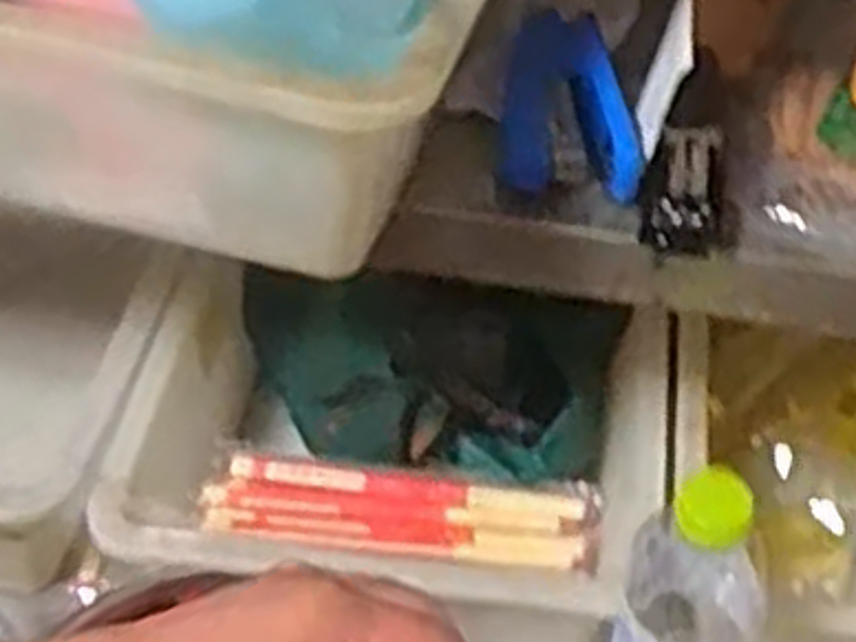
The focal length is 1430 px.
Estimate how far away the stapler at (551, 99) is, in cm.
65.6
